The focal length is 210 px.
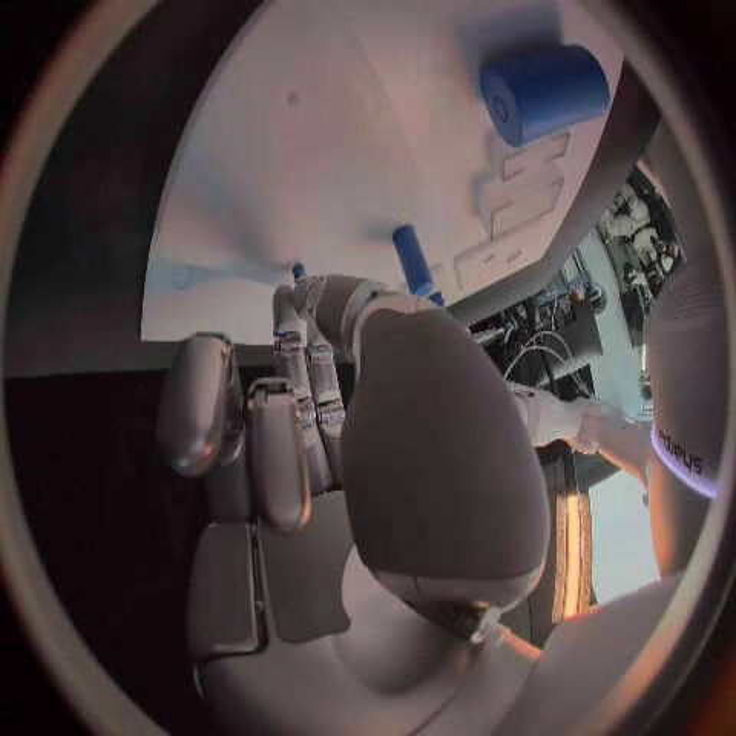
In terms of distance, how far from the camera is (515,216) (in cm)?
12.1

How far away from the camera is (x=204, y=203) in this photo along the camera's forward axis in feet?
0.22

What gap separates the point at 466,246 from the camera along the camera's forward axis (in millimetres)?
174

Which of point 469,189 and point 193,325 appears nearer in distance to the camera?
point 469,189

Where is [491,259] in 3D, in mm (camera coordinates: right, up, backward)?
(157, 105, -210)

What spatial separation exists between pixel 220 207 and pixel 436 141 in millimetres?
108

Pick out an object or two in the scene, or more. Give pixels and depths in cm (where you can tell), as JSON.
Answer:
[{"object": "small blue peg", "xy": [411, 258], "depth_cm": 11.8}, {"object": "board", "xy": [354, 138], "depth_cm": 6.8}, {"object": "blue cylinder", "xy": [546, 92]}]

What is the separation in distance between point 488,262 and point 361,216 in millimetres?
190

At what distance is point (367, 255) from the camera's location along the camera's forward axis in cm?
14.8

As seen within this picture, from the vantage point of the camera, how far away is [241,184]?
6.8 centimetres

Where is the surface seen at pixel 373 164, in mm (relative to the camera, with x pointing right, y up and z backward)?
(5, 79, -83)

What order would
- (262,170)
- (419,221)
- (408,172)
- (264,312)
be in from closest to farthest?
(262,170) < (408,172) < (419,221) < (264,312)

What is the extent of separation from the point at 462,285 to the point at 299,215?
0.805 ft

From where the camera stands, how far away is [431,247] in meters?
0.16

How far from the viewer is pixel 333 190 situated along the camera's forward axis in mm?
90

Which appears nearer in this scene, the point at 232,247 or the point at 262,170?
the point at 262,170

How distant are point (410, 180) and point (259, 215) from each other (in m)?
0.08

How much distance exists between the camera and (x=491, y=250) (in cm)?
18.9
